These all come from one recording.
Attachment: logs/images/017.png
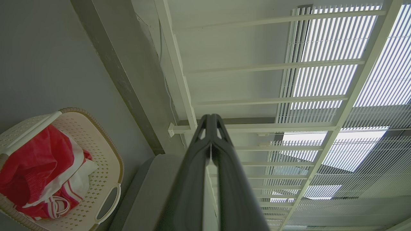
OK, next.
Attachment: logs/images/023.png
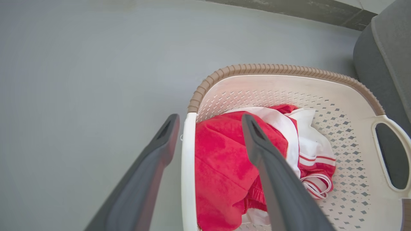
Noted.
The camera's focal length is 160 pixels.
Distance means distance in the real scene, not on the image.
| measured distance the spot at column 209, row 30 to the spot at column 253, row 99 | 193mm |
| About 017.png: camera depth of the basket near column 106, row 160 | 467mm |
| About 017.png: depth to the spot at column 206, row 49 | 910mm |
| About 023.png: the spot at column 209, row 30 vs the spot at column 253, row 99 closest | The spot at column 253, row 99 |
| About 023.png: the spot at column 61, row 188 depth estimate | 217mm |
